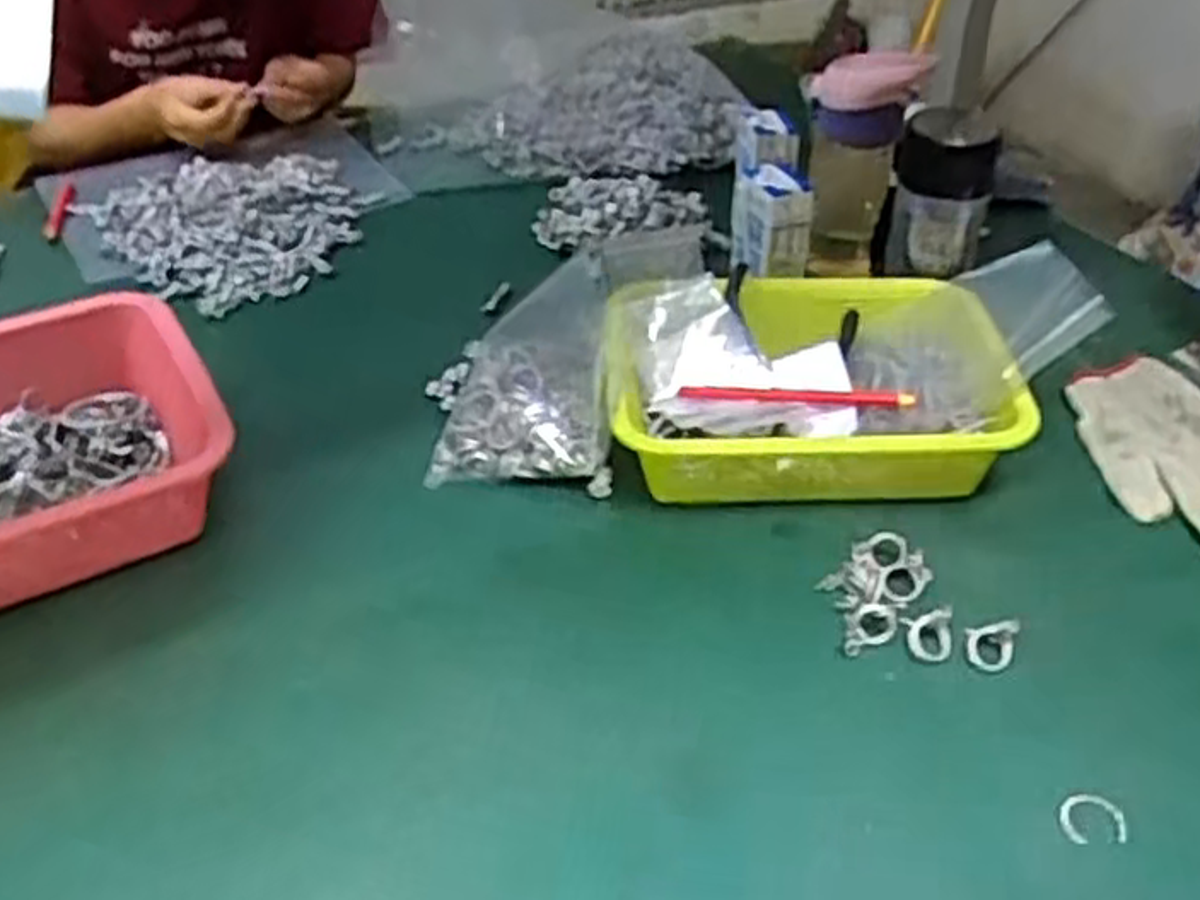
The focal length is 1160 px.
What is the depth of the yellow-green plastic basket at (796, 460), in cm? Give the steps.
Endpoints: (604, 395), (1027, 384)
True span ≈ 29.1 cm
Span in the image = √((1027 − 604)² + (395 − 384)²) = 423 px
Depth = focal length × true span / span in the image = 1160 × 29.1 / 423 = 79.8 cm
